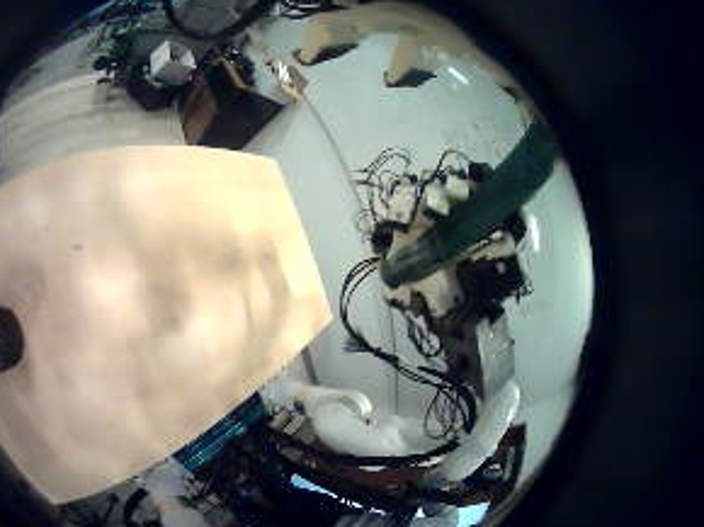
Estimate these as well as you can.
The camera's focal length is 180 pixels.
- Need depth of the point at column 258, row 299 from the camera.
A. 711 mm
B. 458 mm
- B
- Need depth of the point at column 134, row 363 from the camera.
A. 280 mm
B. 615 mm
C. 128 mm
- C
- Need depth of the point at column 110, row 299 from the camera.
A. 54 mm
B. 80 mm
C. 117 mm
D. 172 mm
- C
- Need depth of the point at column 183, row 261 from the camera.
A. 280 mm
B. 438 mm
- A
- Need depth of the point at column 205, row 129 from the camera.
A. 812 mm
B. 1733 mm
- A
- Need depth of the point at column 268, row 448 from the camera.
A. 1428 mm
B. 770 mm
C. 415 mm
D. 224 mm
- C
